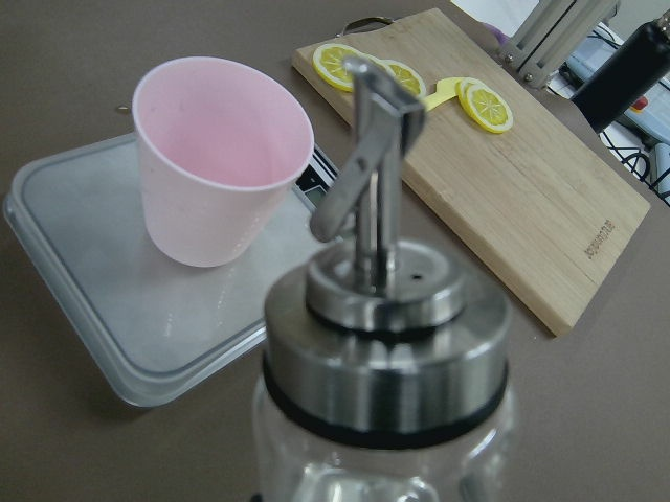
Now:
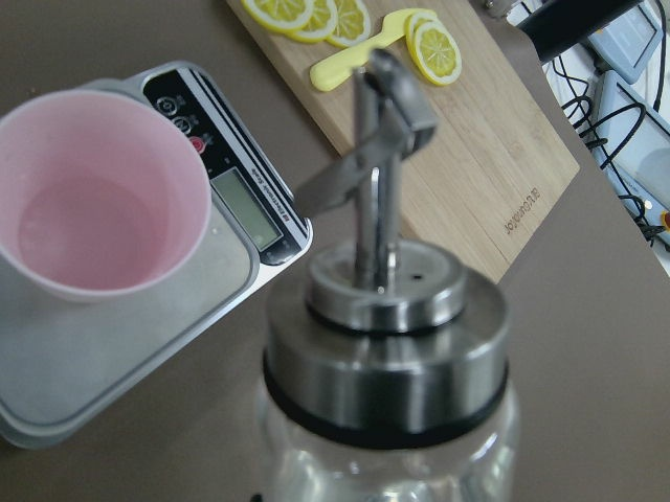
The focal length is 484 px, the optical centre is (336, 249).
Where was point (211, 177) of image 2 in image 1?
[300, 192]
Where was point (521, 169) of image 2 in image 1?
[590, 203]
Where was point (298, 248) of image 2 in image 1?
hidden
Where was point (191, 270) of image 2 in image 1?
[287, 255]
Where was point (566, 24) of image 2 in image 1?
[606, 98]
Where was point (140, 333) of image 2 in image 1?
[244, 303]
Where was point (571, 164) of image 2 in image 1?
[640, 202]
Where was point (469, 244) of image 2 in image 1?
[551, 264]
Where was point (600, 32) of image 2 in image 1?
[641, 112]
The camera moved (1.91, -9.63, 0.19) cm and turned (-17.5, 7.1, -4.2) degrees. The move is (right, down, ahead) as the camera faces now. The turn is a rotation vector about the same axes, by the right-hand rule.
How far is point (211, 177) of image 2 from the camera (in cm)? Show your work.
Match in image 1: (300, 192)
Lens distortion: small
With the camera's turn undone = (300, 192) rotated by (17.5, -7.1, 4.2) degrees = (243, 23)
Disparity in y = 23 - 177 = -154 px
Pixels from centre = 23 - 249 = -226 px
Depth = (focal length * move down - pixels from centre * move ahead) / disparity = (484 * (-9.63) - (-226) * 0.19) / (-154) = (-4660.92 - (-42.94)) / (-154) = -4617.98 / (-154) = 30.0 cm
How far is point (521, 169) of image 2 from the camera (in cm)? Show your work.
Match in image 1: (590, 203)
Lens distortion: small
With the camera's turn undone = (590, 203) rotated by (17.5, -7.1, 4.2) degrees = (541, 69)
Disparity in y = 69 - 169 = -100 px
Pixels from centre = 69 - 249 = -180 px
Depth = (focal length * move down - pixels from centre * move ahead) / disparity = (484 * (-9.63) - (-180) * 0.19) / (-100) = (-4660.92 - (-34.2)) / (-100) = -4626.72 / (-100) = 46.3 cm
